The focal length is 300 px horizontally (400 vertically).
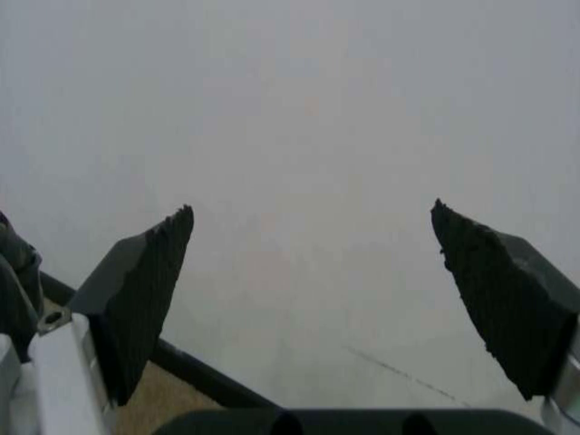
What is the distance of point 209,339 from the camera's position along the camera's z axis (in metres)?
0.53

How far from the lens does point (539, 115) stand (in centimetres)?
24.0

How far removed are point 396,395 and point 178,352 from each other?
15.87 inches

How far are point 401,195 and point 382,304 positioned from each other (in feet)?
0.37

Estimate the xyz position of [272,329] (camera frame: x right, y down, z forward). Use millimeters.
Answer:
(-27, 129, 456)

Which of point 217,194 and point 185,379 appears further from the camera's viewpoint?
point 185,379

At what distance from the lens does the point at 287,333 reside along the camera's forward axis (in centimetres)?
44.6

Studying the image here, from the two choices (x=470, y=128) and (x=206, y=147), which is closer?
(x=470, y=128)

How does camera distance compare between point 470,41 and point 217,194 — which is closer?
point 470,41

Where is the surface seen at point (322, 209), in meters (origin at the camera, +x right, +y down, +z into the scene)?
(0.039, -0.008, 0.350)

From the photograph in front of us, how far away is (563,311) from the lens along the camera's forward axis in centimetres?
7.0

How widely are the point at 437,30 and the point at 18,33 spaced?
58.8 centimetres

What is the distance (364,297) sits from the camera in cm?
36.8

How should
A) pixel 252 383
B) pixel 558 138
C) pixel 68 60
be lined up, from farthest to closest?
pixel 252 383, pixel 68 60, pixel 558 138

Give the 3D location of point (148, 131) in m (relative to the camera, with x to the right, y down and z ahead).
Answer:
(-0.200, -0.093, 0.417)

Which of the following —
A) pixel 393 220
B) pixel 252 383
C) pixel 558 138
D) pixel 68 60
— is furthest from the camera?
pixel 252 383

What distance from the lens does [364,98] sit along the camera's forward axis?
11.41 inches

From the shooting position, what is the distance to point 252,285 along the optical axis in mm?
439

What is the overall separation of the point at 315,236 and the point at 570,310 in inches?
11.75

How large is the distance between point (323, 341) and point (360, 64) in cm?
28.2

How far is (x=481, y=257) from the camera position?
9.6cm

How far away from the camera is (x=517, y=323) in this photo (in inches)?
3.26

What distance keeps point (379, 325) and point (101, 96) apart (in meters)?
0.46
